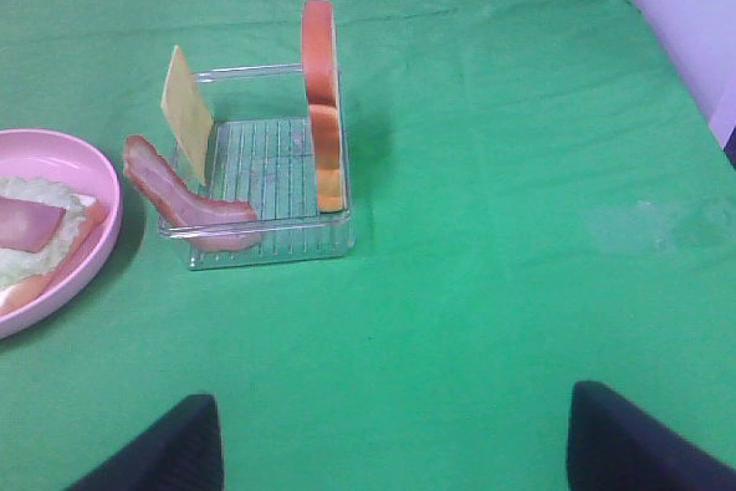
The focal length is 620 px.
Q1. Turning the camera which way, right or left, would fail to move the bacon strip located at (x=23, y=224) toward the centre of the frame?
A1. Right.

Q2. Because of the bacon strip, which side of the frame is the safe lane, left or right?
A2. Right.

